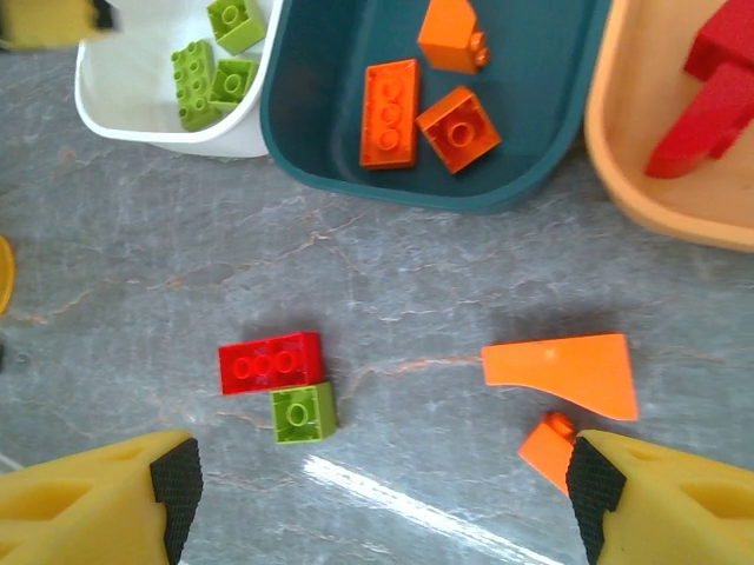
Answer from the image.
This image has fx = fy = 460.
<question>Imagine wiping the image blank with a sideways stroke beginning at the right border. Does the orange tub near (642, 88) vanish ahead of the centre point?</question>
<answer>Yes.</answer>
<question>To drop the orange tub near (642, 88) out of the shot soonest, which way should the camera pan, left or right?</question>
<answer>Left.</answer>
